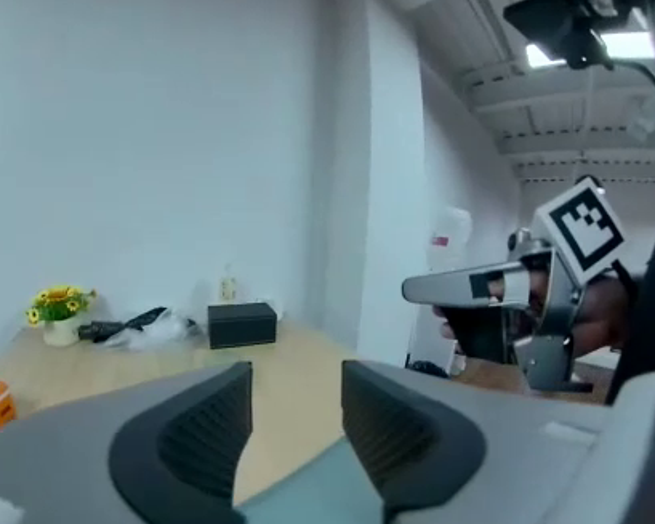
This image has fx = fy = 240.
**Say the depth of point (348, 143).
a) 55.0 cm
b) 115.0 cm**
b) 115.0 cm

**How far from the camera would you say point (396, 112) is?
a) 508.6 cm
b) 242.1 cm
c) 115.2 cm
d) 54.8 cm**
c) 115.2 cm

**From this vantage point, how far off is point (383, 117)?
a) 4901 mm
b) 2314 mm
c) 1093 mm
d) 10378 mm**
c) 1093 mm

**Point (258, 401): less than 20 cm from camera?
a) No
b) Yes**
a) No

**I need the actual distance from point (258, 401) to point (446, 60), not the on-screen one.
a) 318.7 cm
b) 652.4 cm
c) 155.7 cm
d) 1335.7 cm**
a) 318.7 cm

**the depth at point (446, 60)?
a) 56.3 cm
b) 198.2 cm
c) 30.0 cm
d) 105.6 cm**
b) 198.2 cm

